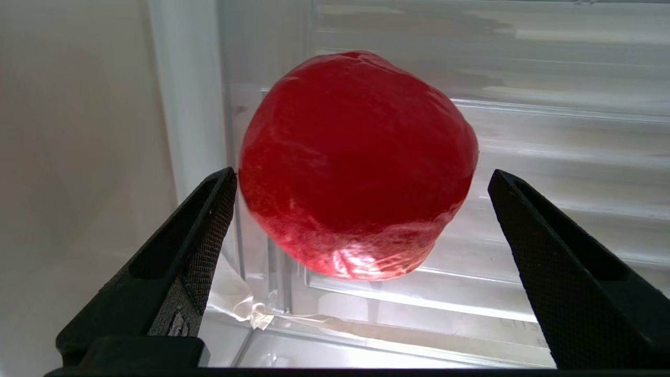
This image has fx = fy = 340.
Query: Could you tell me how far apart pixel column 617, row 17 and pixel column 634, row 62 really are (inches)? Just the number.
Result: 0.8
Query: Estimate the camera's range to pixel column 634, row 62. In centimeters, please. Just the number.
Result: 14.6
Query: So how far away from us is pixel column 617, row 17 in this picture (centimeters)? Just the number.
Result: 14.0
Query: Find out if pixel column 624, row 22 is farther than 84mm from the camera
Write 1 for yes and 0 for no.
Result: 1
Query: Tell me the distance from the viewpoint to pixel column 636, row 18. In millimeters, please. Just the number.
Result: 140
